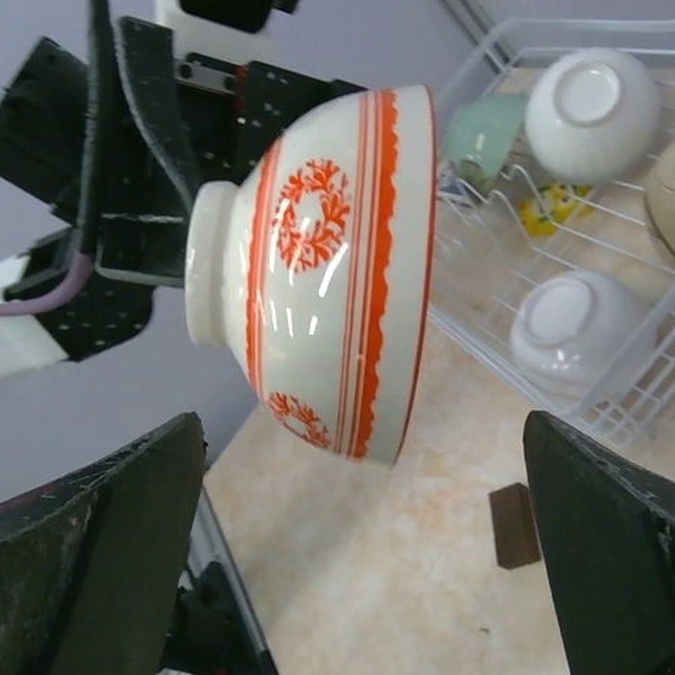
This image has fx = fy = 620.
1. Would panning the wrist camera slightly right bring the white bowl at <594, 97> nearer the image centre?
yes
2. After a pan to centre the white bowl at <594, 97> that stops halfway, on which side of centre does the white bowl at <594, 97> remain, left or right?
right
